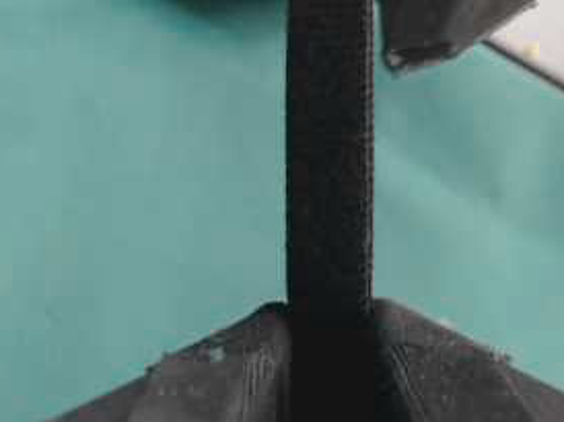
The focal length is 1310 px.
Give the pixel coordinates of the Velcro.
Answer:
(330,112)

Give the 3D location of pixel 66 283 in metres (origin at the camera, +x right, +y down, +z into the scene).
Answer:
(-0.077, 0.026, 0.471)

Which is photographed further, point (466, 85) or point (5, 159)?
point (466, 85)

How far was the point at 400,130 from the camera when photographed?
0.62m

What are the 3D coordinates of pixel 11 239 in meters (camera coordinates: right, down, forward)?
(-0.097, 0.010, 0.471)

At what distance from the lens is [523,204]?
644 mm

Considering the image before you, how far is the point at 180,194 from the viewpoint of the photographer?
52.8 centimetres

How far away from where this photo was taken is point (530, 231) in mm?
635

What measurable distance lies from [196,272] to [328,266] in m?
0.36

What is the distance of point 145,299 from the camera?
485 millimetres

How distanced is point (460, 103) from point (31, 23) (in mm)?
224

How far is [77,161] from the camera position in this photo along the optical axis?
0.51 m

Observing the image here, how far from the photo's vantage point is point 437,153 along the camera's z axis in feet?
2.07

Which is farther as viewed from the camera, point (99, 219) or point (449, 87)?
point (449, 87)

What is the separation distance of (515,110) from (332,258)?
542mm

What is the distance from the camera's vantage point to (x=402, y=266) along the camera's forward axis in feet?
1.88

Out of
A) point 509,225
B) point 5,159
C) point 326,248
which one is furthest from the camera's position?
point 509,225

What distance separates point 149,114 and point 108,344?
0.398 ft
